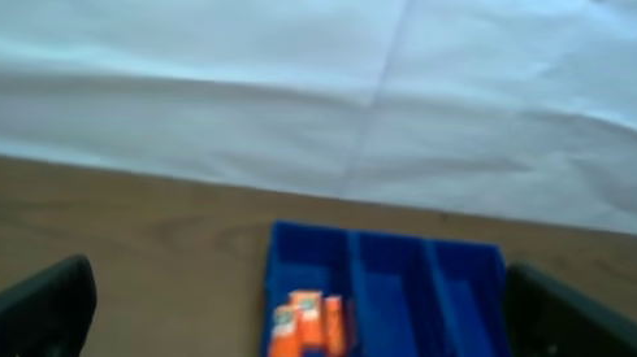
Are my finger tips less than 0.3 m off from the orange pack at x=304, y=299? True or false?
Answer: False
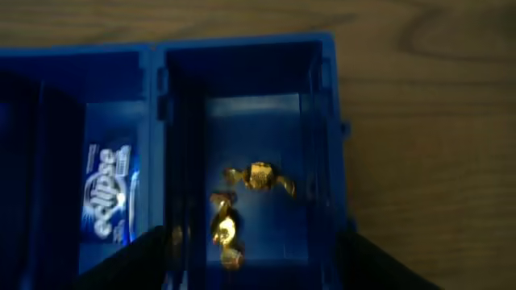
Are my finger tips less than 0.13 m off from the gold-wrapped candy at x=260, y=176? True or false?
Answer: True
